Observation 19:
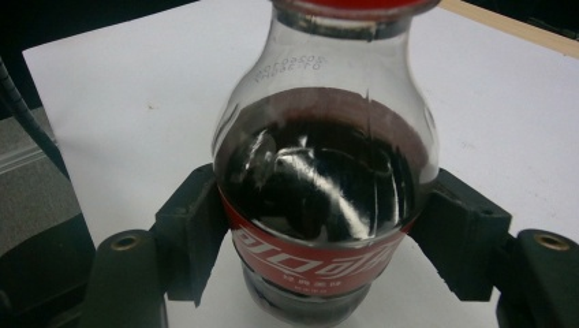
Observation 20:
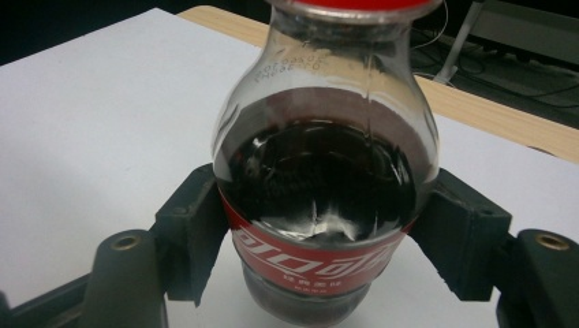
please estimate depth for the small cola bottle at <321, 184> 68 mm
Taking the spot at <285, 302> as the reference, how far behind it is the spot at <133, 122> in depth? 191 mm
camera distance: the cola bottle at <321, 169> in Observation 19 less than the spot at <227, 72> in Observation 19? yes
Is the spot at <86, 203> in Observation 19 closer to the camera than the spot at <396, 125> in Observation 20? no
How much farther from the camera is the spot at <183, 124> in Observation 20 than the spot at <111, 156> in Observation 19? 40 mm
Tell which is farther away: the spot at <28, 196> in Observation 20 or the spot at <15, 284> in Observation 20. the spot at <28, 196> in Observation 20
